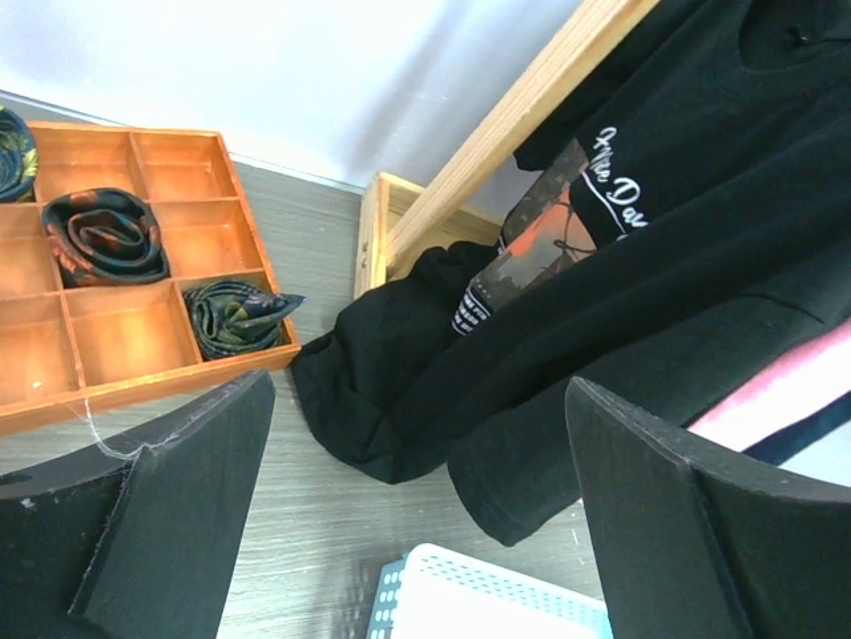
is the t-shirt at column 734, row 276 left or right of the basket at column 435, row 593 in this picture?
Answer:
right
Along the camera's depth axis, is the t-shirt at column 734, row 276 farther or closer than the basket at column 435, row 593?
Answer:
closer
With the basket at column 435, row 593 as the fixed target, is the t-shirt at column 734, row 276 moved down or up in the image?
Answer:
down
